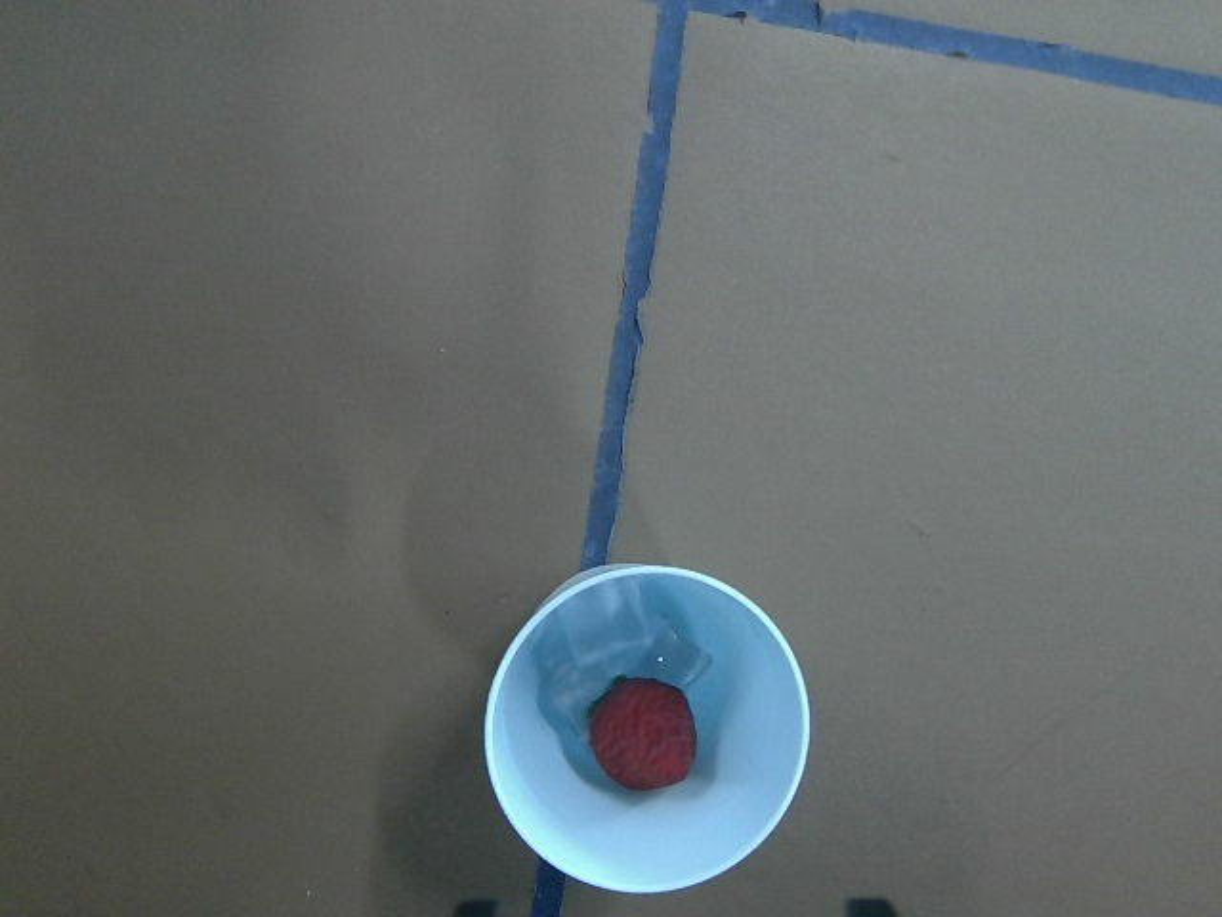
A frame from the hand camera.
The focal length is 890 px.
the depth at the red strawberry?
Answer: Roughly 0.263 meters
Is the breadth of the red strawberry smaller than 0.014 meters? Yes or no?
Answer: No
